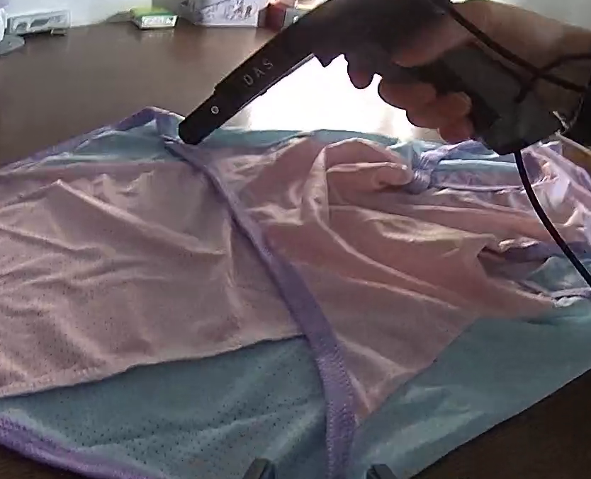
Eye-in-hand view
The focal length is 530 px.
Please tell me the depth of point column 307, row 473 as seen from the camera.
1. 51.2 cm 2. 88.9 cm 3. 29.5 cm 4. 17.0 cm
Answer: 4.
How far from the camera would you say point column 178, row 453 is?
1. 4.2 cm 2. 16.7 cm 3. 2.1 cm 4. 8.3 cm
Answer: 2.
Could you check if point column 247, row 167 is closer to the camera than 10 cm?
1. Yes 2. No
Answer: 2.
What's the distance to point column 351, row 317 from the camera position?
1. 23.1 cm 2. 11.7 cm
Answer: 1.
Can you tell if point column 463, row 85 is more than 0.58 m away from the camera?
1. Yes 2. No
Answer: 2.
